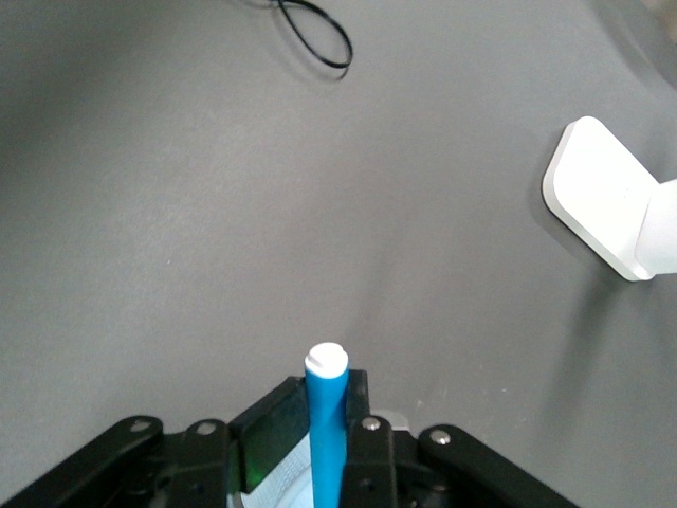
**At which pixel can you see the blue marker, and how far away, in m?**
(329, 422), 0.150m

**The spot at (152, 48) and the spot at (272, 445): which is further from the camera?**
the spot at (152, 48)

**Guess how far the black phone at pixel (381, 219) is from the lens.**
I can't see the black phone here.

